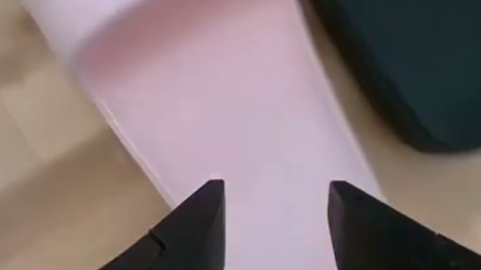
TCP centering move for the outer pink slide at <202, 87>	28 millimetres to the left, 11 millimetres up
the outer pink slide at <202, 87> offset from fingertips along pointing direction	79 millimetres
